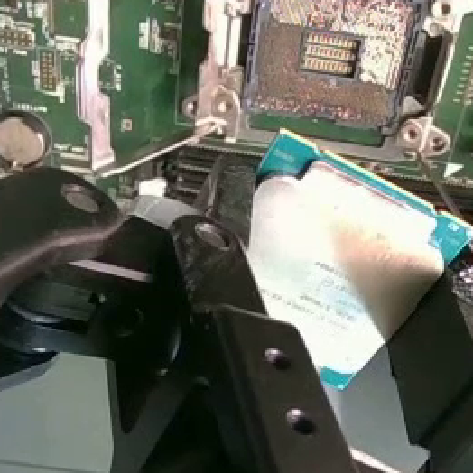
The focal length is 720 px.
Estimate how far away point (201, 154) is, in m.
0.280
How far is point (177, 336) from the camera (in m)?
0.104
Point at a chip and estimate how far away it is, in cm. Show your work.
Location: (333, 42)
Edge pixels: (251, 39), (411, 61)
Apparent size = √((411 - 251)² + (61 - 39)²) = 162 px
Real size ≈ 5.7 cm
Depth = focal length · real size / apparent size = 720 · 5.7 / 162 = 25.3 cm
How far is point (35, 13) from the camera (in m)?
0.251
